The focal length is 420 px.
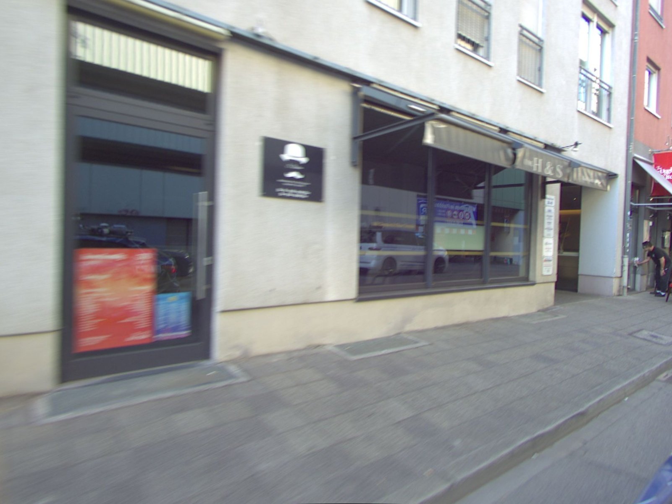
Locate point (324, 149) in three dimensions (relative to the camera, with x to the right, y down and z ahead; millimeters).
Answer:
(-133, -1129, 4758)

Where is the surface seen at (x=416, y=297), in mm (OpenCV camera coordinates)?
(1142, 633, 5902)

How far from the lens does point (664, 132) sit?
1233 cm

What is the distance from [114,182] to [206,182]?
11963 millimetres

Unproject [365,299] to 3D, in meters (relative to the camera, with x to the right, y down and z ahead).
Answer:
(0.37, 0.58, 5.33)

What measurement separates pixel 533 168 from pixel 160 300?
466cm

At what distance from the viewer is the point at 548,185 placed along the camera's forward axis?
25.9 ft

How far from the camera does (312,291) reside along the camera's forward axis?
190 inches

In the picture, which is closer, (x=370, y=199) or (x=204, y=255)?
(x=204, y=255)

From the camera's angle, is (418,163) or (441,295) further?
(418,163)

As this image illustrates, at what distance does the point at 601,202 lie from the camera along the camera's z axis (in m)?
10.7

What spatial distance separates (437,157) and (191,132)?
147 inches

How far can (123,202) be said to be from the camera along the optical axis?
865 centimetres

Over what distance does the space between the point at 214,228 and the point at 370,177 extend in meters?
6.71

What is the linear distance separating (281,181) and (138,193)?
1.40 meters

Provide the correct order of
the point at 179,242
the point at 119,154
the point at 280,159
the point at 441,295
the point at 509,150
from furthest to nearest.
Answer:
the point at 119,154 → the point at 441,295 → the point at 509,150 → the point at 280,159 → the point at 179,242

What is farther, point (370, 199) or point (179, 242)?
point (370, 199)

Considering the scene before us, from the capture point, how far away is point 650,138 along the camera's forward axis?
37.9 feet

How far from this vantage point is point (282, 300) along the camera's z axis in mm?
4554

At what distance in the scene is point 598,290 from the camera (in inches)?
426

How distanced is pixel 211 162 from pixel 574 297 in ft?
28.9

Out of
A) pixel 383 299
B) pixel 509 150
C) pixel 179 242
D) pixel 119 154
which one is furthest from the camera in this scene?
pixel 119 154

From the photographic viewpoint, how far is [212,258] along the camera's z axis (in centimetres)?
417
